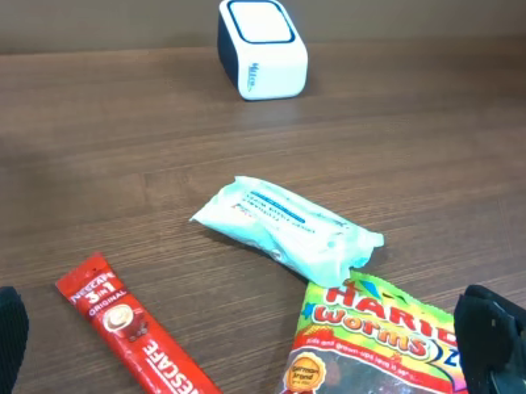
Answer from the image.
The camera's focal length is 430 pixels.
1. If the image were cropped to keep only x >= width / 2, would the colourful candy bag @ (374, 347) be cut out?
no
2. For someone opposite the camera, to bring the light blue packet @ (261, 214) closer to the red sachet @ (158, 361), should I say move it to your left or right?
right
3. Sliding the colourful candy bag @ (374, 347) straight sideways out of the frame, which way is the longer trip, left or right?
left
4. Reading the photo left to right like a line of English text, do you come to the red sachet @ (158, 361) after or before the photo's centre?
before
